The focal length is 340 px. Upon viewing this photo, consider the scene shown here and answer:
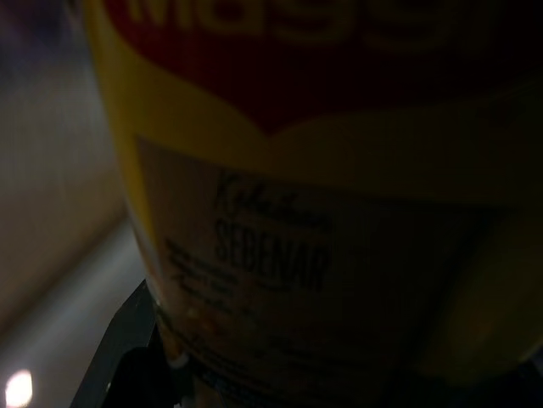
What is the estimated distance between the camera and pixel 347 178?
4.5 cm

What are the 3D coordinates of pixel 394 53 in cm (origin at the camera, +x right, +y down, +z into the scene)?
(1.4, -1.8, 3.8)

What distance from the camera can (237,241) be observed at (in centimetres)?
5.4

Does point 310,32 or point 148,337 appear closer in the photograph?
point 310,32

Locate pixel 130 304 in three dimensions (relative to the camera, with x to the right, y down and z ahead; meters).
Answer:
(-0.029, 0.019, 0.069)

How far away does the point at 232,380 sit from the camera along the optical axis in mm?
60

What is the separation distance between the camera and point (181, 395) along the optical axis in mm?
69

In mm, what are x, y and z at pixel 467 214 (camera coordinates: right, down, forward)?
(27, 1, 46)

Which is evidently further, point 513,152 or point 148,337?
point 148,337

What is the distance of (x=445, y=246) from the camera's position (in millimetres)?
48

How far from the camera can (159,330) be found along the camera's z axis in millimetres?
65

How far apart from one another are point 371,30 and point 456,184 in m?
0.022

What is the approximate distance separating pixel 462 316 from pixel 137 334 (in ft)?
0.187

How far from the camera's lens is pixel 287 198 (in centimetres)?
4.8

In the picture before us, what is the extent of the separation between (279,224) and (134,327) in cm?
3.6

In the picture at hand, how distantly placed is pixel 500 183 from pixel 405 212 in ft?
0.040

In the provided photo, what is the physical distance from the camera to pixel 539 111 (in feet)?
0.131

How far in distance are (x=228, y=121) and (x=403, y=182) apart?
2.5 cm

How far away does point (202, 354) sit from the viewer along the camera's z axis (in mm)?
60
